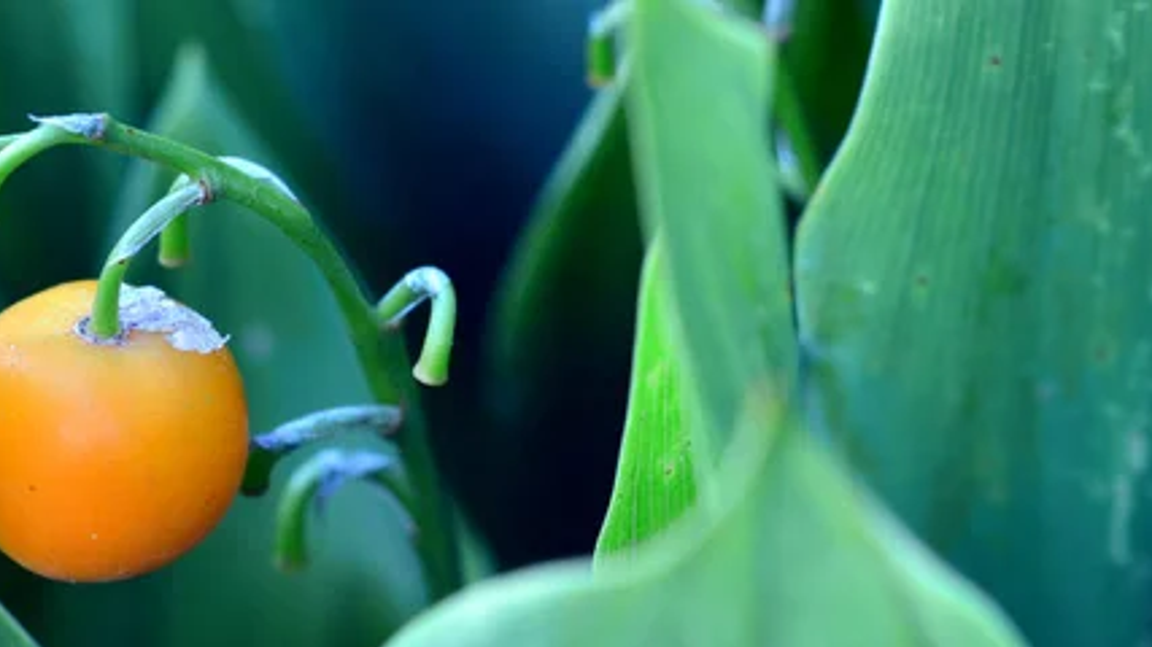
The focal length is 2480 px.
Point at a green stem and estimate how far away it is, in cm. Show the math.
Location: (330, 265)
Edge pixels: (98, 114), (459, 583)
Span in the image = sqrt((459 - 98)^2 + (583 - 114)^2) = 592 px
True span: about 1.7 cm
Distance from the camera = focal length * true span / span in the image = 2480 * 1.7 / 592 = 7.1 cm
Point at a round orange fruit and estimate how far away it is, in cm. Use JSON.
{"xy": [95, 432], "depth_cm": 7.0}
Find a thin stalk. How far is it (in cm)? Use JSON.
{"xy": [128, 254], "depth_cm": 6.9}
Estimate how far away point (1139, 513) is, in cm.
7.4
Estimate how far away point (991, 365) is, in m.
0.07
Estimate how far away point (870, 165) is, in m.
0.07
